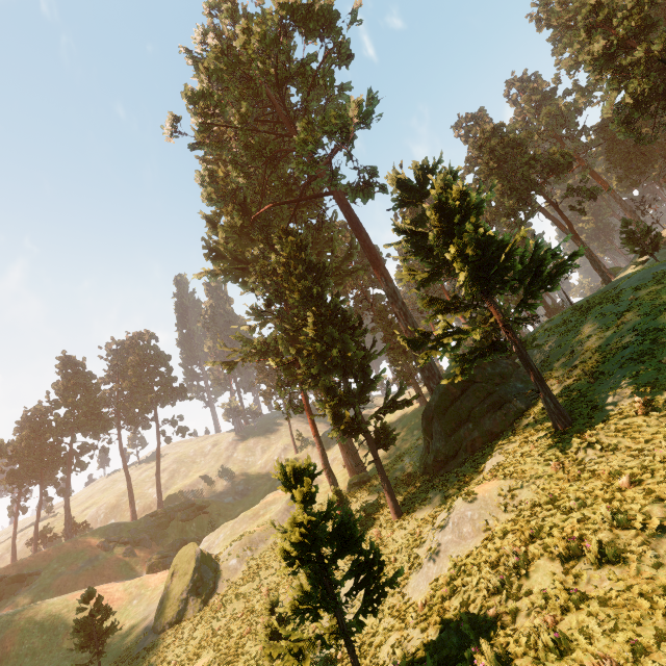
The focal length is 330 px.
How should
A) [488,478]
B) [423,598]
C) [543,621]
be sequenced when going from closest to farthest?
[543,621]
[423,598]
[488,478]

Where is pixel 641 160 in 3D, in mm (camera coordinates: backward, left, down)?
(-51500, -47718, -26635)

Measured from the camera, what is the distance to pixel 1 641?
97.1 ft

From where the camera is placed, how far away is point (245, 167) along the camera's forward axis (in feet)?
114

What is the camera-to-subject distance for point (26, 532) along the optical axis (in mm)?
64375

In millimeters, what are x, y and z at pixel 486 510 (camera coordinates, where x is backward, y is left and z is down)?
(-12930, -5960, 6889)

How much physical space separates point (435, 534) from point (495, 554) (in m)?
6.27

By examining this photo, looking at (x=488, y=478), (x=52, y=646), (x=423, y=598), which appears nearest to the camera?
(x=423, y=598)

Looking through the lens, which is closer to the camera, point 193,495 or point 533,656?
point 533,656

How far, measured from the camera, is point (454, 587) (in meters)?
10.2

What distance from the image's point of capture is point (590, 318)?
2477cm

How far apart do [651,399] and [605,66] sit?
29096mm

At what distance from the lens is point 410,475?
1195 inches

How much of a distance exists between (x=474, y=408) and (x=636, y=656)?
60.1 feet

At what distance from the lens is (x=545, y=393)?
15430mm

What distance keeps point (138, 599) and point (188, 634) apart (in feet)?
52.5

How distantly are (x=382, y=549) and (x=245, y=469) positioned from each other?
5761 cm

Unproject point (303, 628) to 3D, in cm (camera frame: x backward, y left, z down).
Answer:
(-1683, 150, 1491)

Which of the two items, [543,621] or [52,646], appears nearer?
[543,621]

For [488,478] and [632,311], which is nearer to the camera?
[488,478]

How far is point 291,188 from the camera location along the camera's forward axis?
132ft

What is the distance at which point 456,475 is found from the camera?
2034 cm

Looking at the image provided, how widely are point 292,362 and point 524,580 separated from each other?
1011 inches
